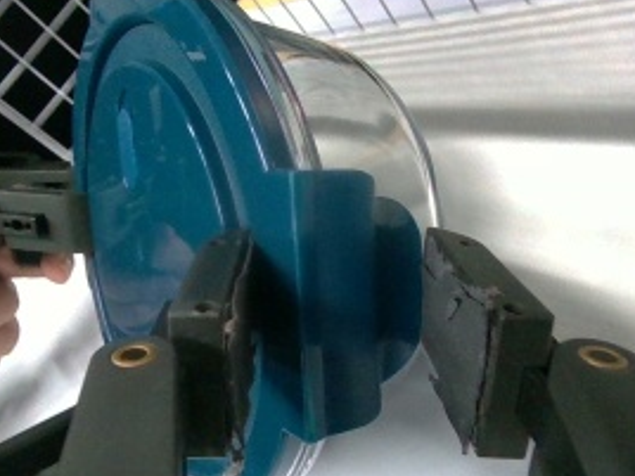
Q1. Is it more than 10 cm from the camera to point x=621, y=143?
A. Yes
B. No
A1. A.

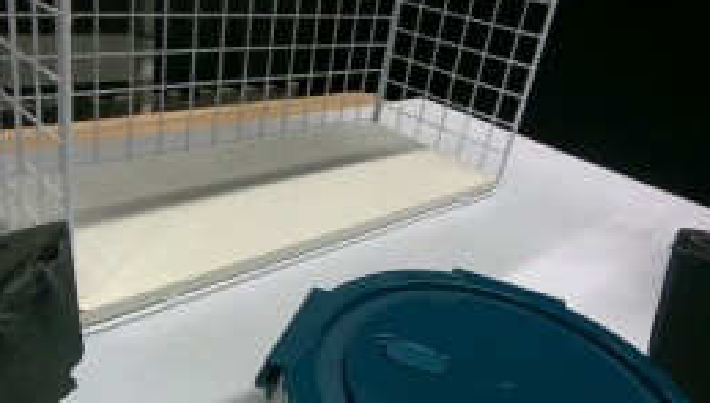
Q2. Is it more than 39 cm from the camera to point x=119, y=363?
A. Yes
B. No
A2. B.

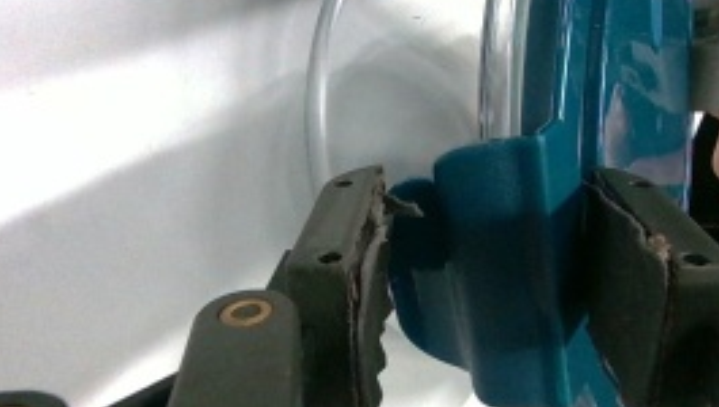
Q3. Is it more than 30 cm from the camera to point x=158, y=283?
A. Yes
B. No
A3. B.

